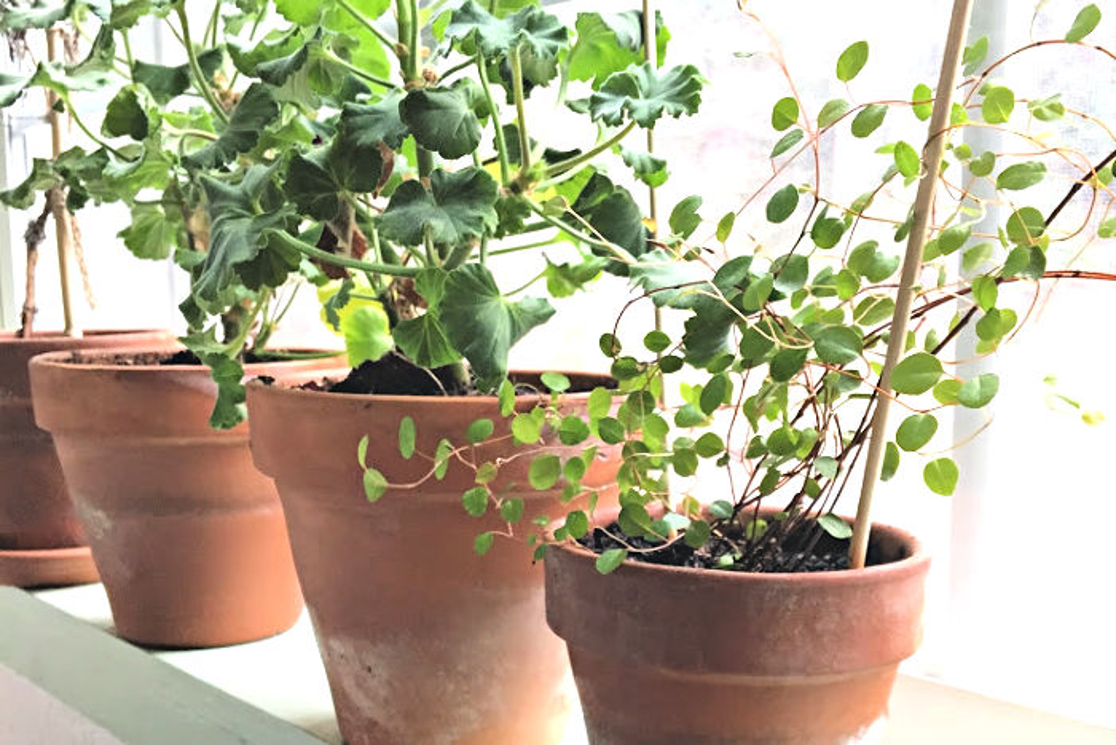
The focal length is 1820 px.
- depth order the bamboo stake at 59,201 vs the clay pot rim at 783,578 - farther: The bamboo stake.
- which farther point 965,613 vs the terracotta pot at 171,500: The terracotta pot at 171,500.
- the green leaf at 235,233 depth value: 70.0 cm.
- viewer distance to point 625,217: 71.4 cm.
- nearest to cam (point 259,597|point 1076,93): Point 1076,93.
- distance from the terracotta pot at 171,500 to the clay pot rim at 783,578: 39.0 cm.
